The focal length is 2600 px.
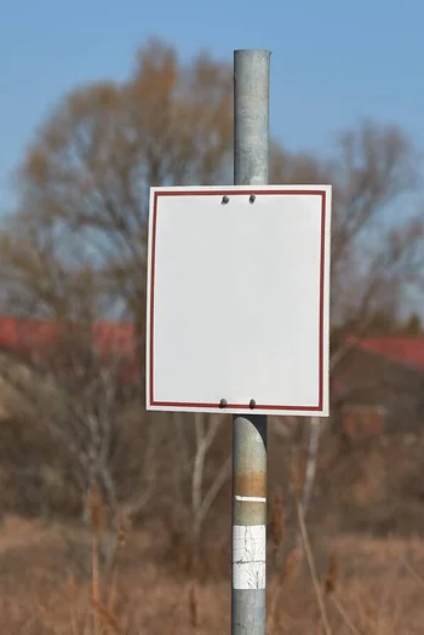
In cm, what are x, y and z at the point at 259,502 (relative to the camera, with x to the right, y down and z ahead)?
(10, 40, 565)

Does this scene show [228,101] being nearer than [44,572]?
No

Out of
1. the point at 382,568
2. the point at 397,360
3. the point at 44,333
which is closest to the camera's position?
the point at 382,568

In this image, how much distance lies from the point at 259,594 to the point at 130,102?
187 ft

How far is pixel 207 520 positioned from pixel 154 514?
59.9 inches

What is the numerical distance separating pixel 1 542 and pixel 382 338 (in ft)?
50.6

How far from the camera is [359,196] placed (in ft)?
203

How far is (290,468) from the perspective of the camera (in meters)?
9.21

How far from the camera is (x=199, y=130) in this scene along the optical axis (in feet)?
202

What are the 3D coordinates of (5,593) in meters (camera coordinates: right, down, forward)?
(-1.91, 2.55, 24.03)

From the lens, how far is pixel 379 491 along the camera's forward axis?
64.4m

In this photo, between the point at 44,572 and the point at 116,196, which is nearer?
the point at 44,572

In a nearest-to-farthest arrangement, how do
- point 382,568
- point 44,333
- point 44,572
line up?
point 44,572 < point 382,568 < point 44,333

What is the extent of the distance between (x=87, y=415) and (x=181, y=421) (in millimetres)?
3789

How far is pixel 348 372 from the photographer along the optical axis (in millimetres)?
61995

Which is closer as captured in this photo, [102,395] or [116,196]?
[102,395]

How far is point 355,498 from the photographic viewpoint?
6215 cm

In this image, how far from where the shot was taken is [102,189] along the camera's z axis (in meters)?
60.9

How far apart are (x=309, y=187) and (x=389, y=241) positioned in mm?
56108

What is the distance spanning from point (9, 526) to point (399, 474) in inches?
562

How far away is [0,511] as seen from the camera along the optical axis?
56.9 m

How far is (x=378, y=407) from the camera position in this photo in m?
66.1

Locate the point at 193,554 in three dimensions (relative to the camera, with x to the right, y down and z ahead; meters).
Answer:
(-0.31, 3.86, 42.24)
